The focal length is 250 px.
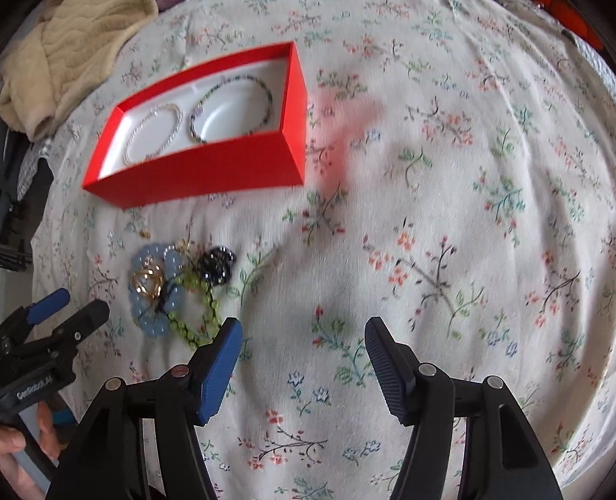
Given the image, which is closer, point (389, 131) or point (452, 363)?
point (452, 363)

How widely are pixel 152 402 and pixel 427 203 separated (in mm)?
165

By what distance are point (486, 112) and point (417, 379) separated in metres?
0.21

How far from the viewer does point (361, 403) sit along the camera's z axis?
11.9 centimetres

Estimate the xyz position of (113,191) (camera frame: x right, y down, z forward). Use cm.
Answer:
(-15.6, -4.9, 14.8)

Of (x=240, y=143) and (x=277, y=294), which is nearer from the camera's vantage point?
(x=240, y=143)

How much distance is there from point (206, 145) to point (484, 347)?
19.3cm

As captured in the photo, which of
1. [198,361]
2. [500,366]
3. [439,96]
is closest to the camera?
[198,361]

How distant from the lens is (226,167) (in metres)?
0.13

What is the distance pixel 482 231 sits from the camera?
0.411 feet

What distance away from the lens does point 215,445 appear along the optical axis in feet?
0.41

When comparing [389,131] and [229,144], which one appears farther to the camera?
[389,131]

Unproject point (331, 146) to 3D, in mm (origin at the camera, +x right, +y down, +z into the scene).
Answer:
(17, -73, 163)

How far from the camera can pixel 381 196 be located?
0.458ft

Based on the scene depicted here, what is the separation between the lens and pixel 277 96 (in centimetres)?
13.3

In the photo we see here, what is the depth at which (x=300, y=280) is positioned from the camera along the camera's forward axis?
0.14 metres

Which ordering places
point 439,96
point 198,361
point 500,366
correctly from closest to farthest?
point 198,361 < point 500,366 < point 439,96

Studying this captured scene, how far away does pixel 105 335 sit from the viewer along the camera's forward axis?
0.16 metres

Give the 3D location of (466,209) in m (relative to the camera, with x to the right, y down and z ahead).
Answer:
(0.099, -0.026, 0.129)

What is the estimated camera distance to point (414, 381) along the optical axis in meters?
0.07

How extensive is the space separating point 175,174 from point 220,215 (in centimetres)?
4.3

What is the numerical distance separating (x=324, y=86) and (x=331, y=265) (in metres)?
0.15

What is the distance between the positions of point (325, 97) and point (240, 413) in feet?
0.80
